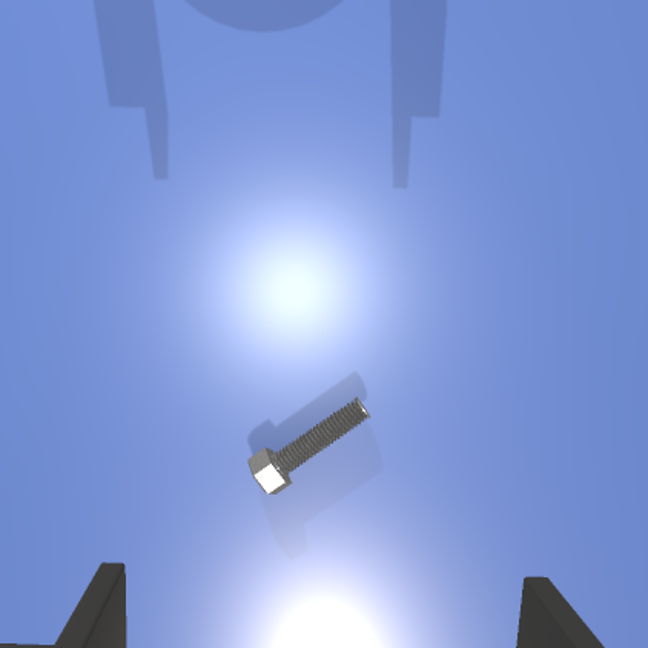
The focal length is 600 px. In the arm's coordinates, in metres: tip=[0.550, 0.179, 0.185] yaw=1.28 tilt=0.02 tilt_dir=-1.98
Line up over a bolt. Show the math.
Bolt: at (303, 447)
Going straight down, the gripper lands at: (306, 444)
Gap right in the image ≈ -0.001 m
Gap up in the image ≈ -0.001 m
Image right, in the arm's axes = (cos(yaw), sin(yaw)) = (cos(1.28), sin(1.28)) = (0.287, 0.958)
Image up, in the arm's axes = (-sin(yaw), cos(yaw)) = (-0.958, 0.287)
Move = gap right · image right + gap up · image up = -0.001 · (0.287, 0.958) + (-0.001) · (-0.958, 0.287) = (0.001, -0.001) m
Goal = tip + move = (0.550, 0.179) + (0.001, -0.001) = (0.551, 0.178) m
Distance to move = √(0.001² + (-0.001)²) = 0.001 m
Lined up to begin with (within 0.02 m)? 0.001 < 0.02, so yes
